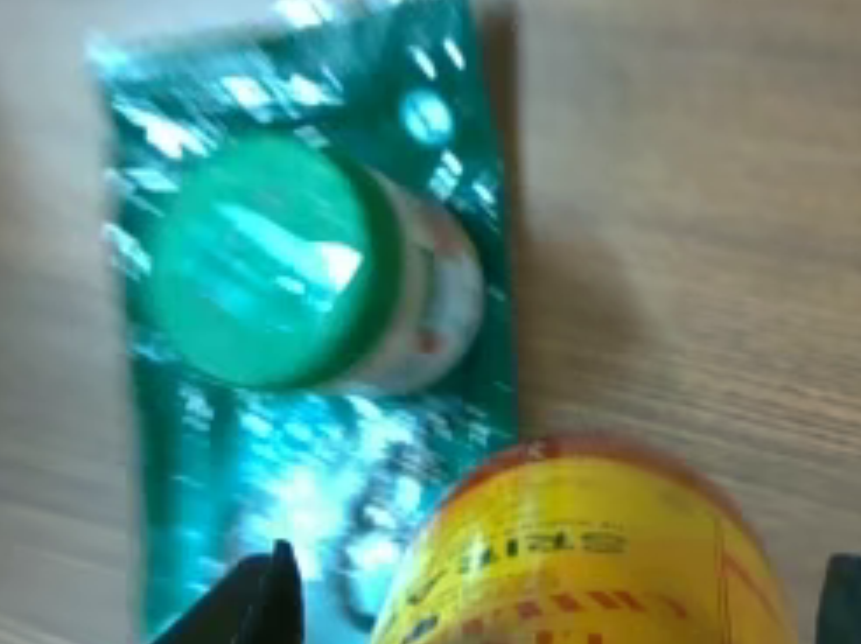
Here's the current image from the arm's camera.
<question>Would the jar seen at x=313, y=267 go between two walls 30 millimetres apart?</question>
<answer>No.</answer>
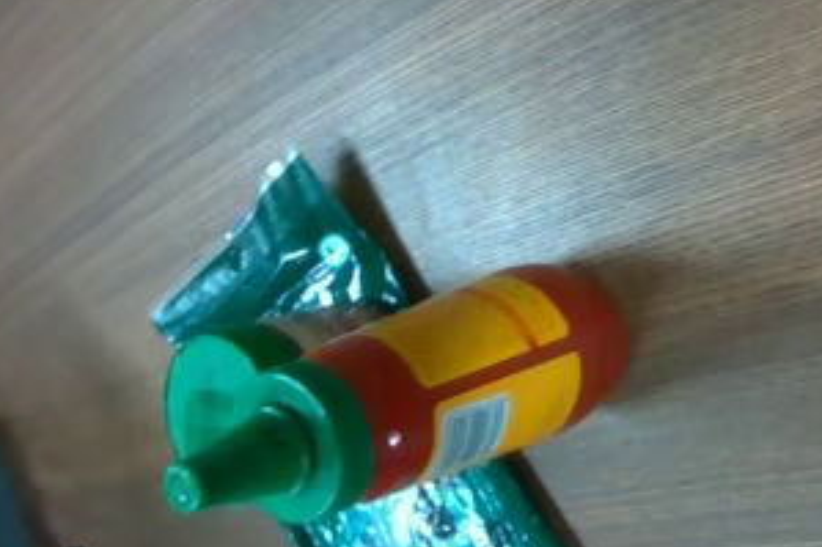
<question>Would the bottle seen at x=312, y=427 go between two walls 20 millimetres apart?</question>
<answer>No.</answer>
